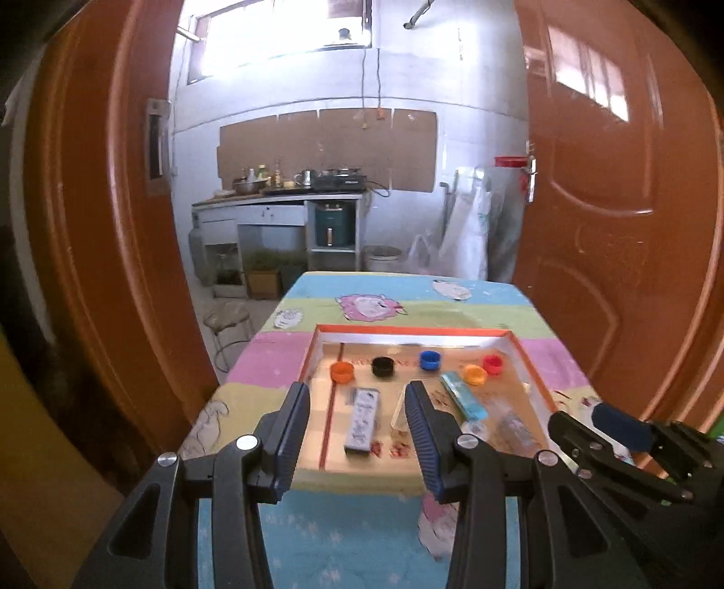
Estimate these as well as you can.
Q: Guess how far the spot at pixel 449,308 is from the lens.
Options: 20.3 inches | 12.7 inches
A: 20.3 inches
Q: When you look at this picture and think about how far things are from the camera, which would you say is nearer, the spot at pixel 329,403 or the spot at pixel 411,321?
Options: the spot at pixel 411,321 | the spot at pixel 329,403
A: the spot at pixel 329,403
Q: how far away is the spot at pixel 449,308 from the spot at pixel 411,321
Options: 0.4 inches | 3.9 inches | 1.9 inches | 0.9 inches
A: 3.9 inches
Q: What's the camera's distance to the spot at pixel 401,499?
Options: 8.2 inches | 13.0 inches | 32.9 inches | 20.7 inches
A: 8.2 inches
